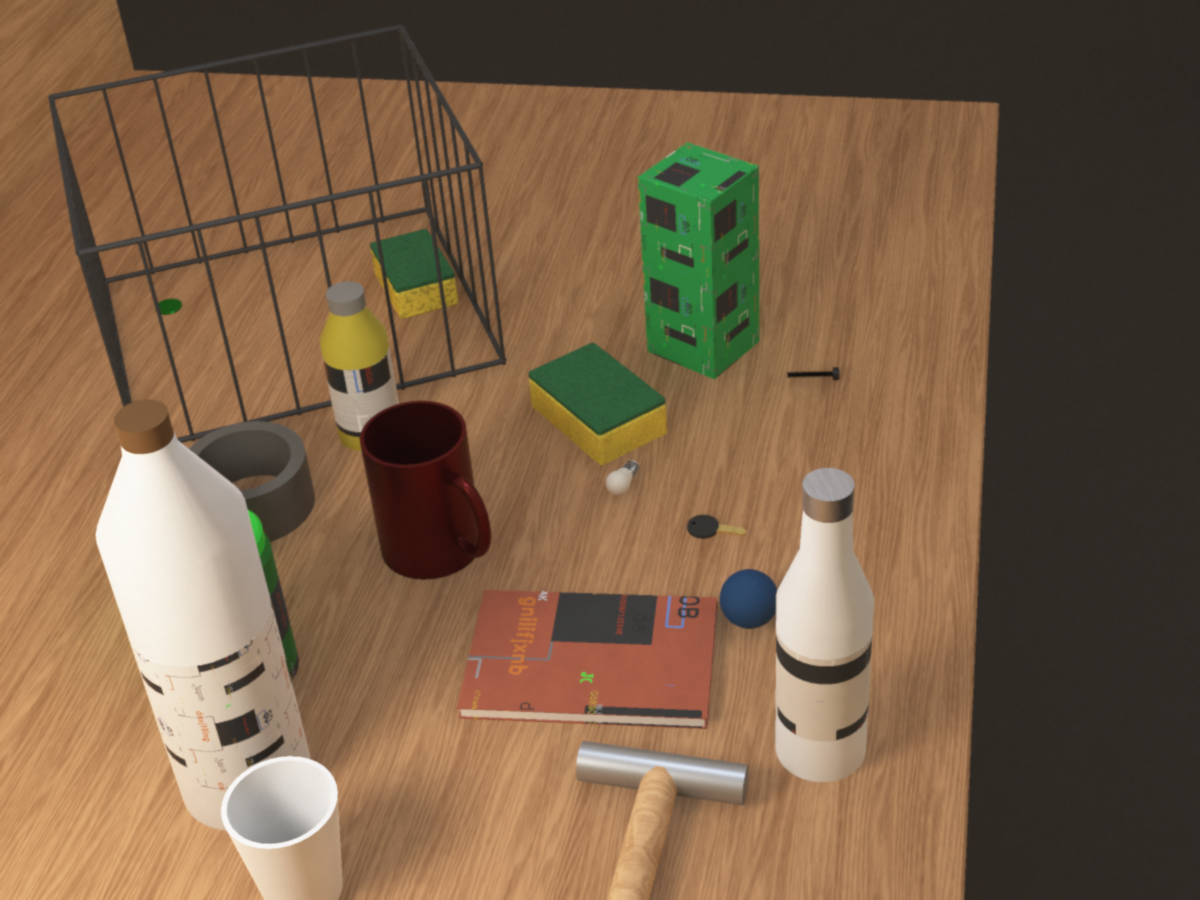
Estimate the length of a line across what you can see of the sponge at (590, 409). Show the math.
Actual size ≈ 7.7 cm
Edge pixels: (568, 436), (627, 368)
Size in the image = √((627 - 568)² + (436 - 368)²) = 90 px
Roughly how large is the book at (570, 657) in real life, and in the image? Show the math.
Actual size ≈ 17.3 cm
Edge pixels: (469, 653), (712, 663)
Size in the image = √((712 - 469)² + (663 - 653)²) = 243 px
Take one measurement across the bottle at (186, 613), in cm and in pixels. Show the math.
Actual size ≈ 8.6 cm
Edge pixels: (127, 633), (266, 586)
Size in the image = √((266 - 127)² + (633 - 586)²) = 147 px
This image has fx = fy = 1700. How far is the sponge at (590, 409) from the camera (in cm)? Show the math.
Distance from the camera = focal length × actual size / size in the image = 1700 × 7.7 / 90 = 145.4 cm
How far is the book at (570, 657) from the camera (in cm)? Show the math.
Distance from the camera = focal length × actual size / size in the image = 1700 × 17.3 / 243 = 121.0 cm
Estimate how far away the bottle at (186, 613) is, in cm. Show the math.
Distance from the camera = focal length × actual size / size in the image = 1700 × 8.6 / 147 = 99.5 cm
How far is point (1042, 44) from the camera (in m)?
3.586
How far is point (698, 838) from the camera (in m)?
1.088
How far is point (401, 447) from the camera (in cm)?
130.2
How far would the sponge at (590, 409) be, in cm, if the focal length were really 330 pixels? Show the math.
Distance from the camera = focal length × actual size / size in the image = 330 × 7.7 / 90 = 28.2 cm
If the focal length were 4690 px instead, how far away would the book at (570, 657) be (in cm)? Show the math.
Distance from the camera = focal length × actual size / size in the image = 4690 × 17.3 / 243 = 333.9 cm
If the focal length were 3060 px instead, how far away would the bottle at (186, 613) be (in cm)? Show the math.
Distance from the camera = focal length × actual size / size in the image = 3060 × 8.6 / 147 = 179.0 cm
